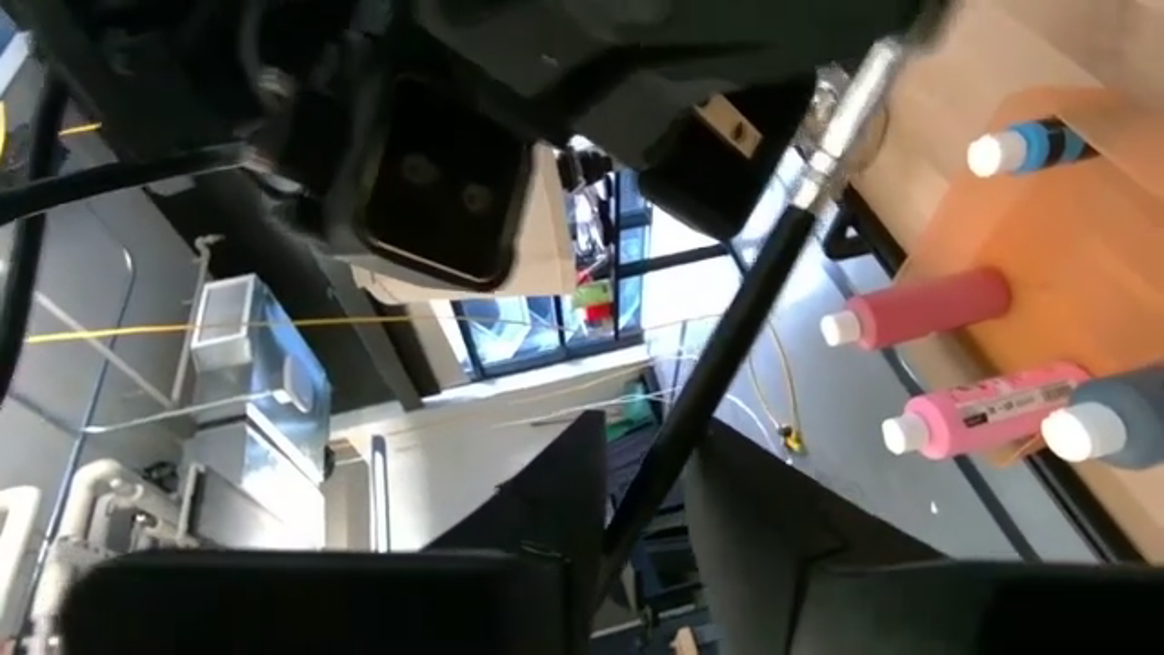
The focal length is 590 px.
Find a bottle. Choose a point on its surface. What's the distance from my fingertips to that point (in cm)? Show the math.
Where the fingertips would meet: at (642, 436), depth ≈ 11.0 cm
Bottle: at (964, 419), depth ≈ 43.9 cm
Ahead = object depth - fingertip depth = 43.9 - 11.0 = 32.9 cm
Right of the fingertips ≈ 27.4 cm
Down from the fingertips ≈ 4.5 cm
Straight-line distance = sqrt(ahead^2 + right^2 + down^2) = sqrt(32.9^2 + 27.4^2 + 4.5^2) = 43.1 cm
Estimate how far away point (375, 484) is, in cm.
435.3
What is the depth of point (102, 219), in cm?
288.1
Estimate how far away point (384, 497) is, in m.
4.305
